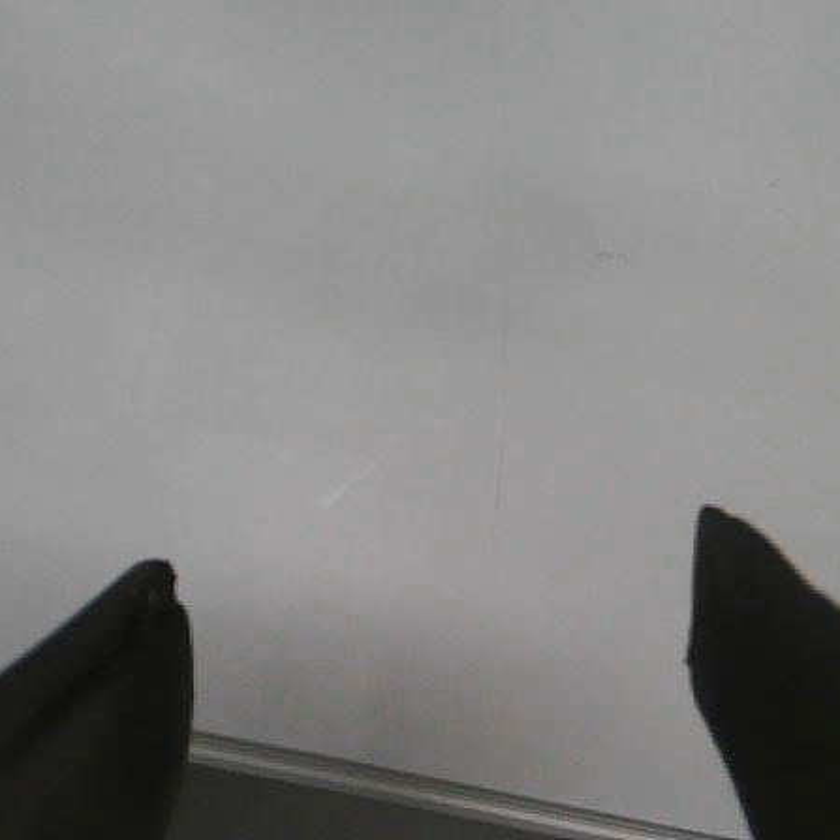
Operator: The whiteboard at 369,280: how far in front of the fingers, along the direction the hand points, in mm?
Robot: approximately 201 millimetres
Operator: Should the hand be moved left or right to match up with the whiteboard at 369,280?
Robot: left
